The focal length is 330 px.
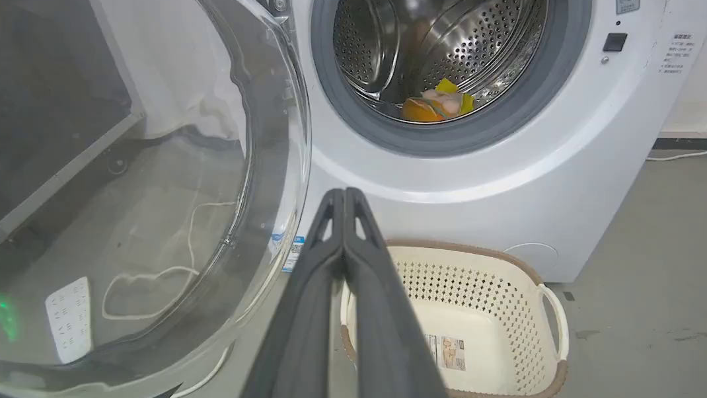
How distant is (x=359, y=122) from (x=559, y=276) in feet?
1.63

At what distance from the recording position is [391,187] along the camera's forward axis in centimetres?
54.5

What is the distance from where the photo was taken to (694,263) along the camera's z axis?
689mm

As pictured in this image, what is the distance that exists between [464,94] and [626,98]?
318mm

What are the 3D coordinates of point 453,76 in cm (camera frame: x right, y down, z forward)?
(23.8, -29.1, 75.3)

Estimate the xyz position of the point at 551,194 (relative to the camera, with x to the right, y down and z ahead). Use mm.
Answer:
(310, -7, 507)

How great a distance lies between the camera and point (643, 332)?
0.59 metres

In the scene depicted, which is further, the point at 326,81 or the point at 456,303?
the point at 456,303

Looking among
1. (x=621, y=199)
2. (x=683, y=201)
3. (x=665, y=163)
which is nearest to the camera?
(x=621, y=199)

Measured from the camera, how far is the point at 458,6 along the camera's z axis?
677mm

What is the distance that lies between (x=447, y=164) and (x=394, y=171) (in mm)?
84

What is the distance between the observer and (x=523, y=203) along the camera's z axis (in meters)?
0.52

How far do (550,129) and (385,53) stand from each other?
0.45m

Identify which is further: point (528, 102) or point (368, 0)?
point (368, 0)

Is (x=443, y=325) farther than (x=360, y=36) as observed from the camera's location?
No

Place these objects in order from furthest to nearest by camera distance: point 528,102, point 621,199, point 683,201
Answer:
point 683,201 → point 621,199 → point 528,102

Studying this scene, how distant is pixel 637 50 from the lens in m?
0.37

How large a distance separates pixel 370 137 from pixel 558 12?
0.936 ft

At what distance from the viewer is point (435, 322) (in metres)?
0.62

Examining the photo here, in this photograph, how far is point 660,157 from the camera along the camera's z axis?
3.186ft

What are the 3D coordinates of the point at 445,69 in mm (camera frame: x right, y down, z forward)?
(221, -311, 762)

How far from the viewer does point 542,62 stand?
1.372ft

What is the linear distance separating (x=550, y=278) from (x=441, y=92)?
1.435ft
